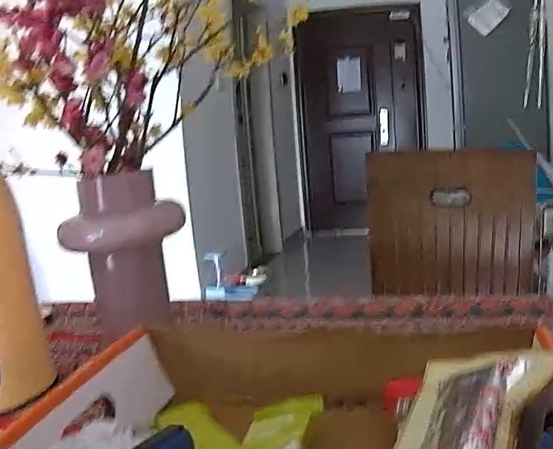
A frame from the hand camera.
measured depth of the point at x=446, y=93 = 438.0 cm
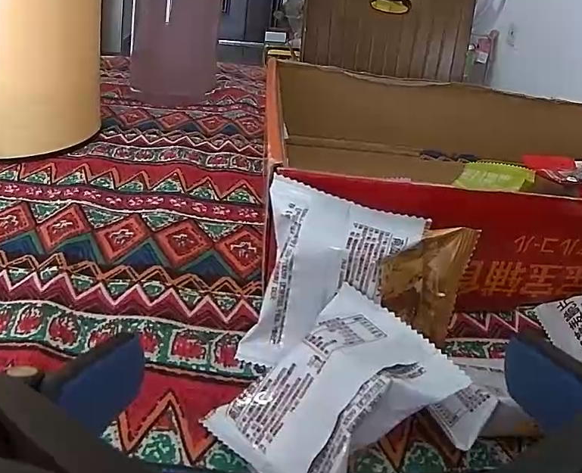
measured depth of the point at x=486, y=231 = 25.1 cm
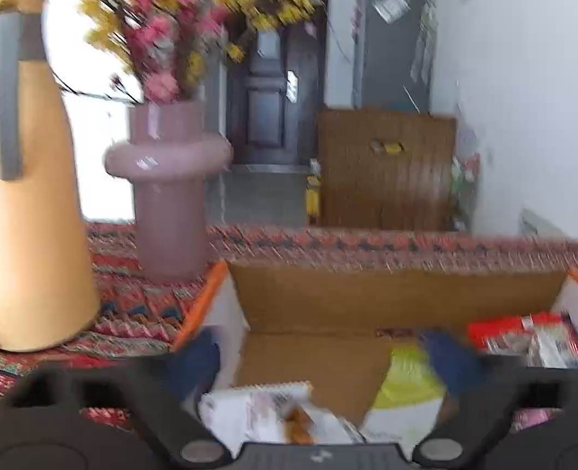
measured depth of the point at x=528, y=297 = 33.5 cm
